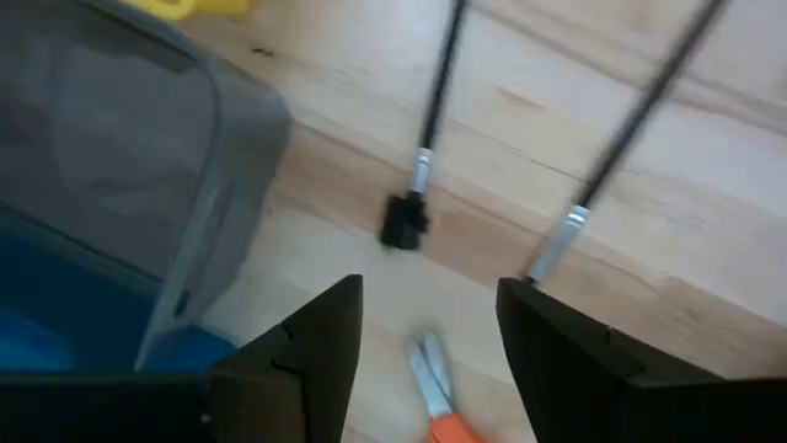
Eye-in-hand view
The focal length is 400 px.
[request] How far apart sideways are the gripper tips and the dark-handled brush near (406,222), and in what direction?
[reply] My estimate is 0.4 cm left.
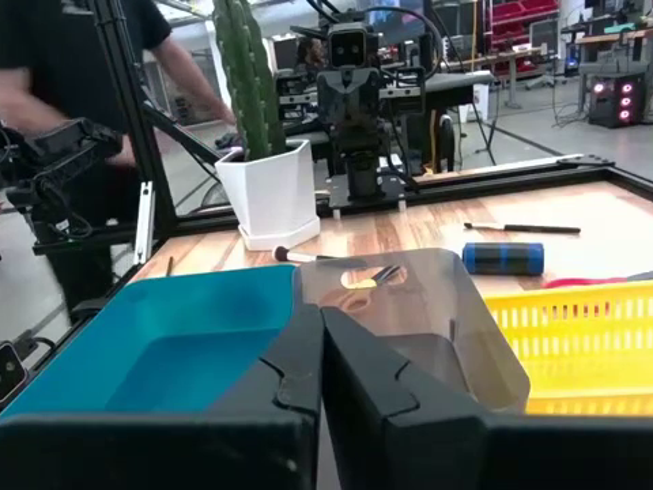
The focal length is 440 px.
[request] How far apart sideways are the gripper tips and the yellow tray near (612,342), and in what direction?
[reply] My estimate is 23.9 cm right.
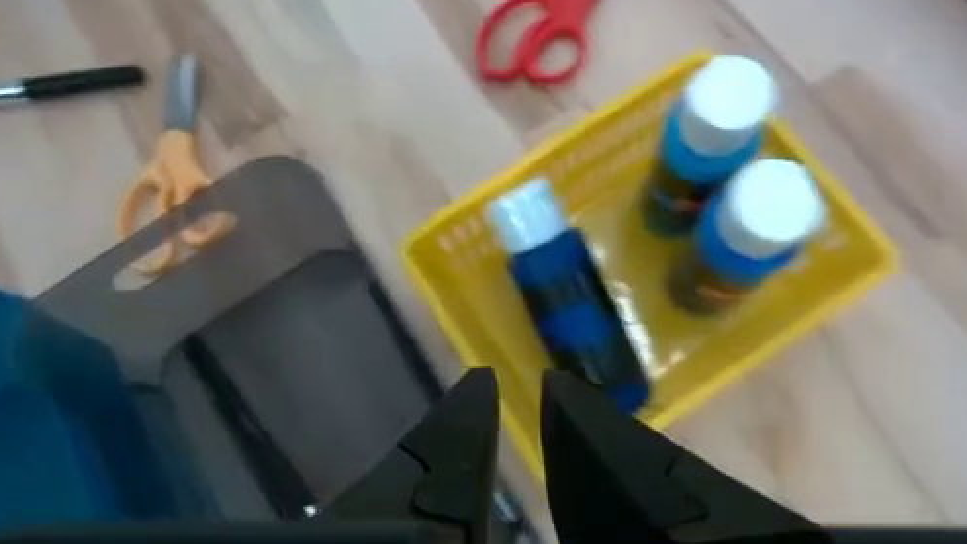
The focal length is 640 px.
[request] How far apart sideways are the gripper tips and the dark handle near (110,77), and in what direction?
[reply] My estimate is 20.9 cm left.
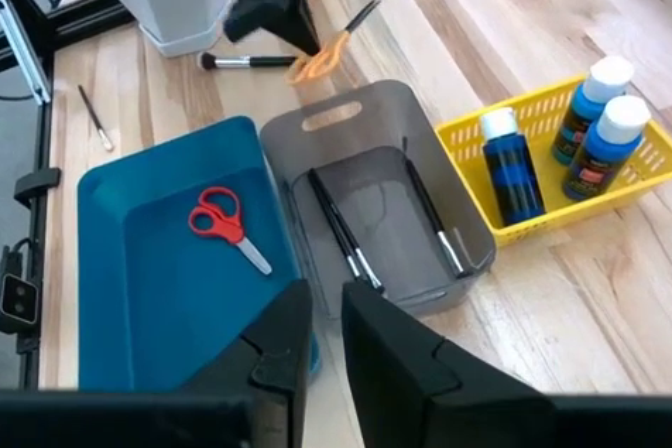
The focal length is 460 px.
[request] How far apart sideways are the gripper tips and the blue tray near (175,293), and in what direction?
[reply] My estimate is 11.6 cm left.
